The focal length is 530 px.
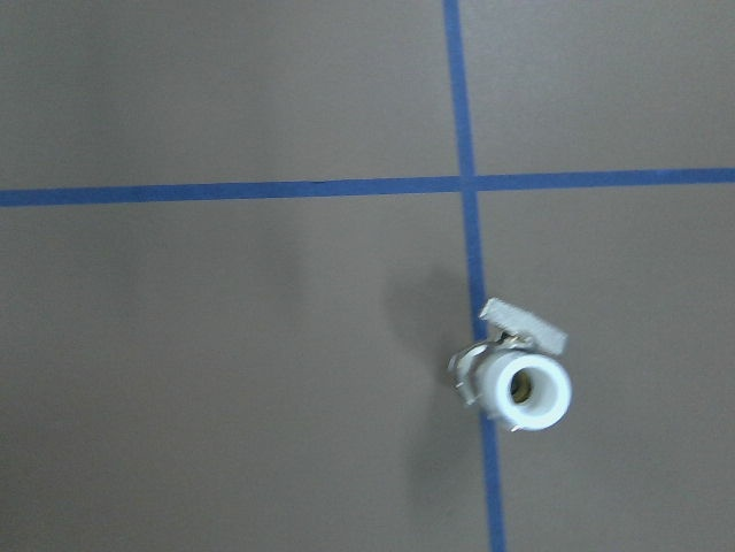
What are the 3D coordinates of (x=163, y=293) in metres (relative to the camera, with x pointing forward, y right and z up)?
(0.323, -0.123, -0.009)

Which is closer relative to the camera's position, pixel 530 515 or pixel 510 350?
pixel 510 350

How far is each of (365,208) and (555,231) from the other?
12.0 cm

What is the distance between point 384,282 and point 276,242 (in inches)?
2.79

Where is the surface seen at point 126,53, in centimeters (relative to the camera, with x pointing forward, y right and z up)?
(32.9, -14.9, 13.9)

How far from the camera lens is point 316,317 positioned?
326 mm

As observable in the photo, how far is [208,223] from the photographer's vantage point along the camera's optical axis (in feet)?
1.070

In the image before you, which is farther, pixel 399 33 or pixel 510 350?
pixel 399 33

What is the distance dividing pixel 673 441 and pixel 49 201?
1.351 ft

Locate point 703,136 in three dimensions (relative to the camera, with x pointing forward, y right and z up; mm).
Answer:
(344, 218, 92)

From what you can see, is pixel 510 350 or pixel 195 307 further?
pixel 195 307

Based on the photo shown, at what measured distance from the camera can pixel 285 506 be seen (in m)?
0.320

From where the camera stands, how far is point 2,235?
1.049 feet

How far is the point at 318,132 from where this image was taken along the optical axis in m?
0.332

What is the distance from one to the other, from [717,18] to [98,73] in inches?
15.71

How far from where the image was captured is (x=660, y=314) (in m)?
0.337

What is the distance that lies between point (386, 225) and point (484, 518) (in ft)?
0.617

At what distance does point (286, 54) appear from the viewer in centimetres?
33.4

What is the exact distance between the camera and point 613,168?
34.0cm

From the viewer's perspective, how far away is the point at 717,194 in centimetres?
34.2

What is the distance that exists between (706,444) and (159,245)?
0.362 metres
